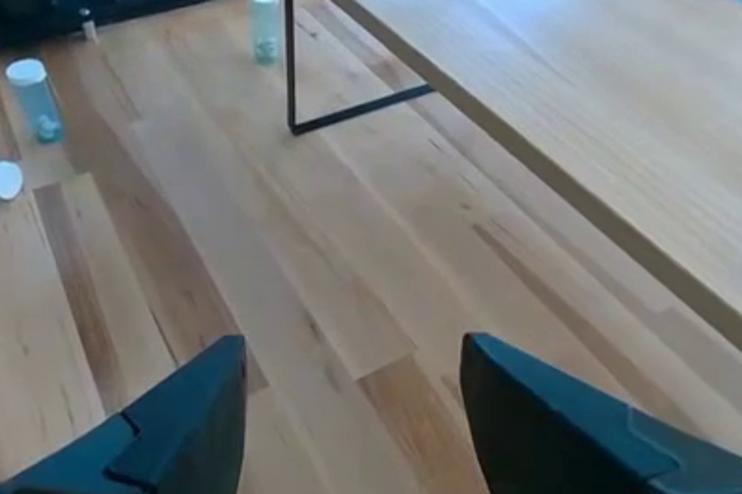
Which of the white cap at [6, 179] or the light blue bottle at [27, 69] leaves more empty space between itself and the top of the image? the white cap
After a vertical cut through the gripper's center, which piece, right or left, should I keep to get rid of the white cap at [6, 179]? right
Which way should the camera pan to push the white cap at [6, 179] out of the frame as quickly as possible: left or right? right
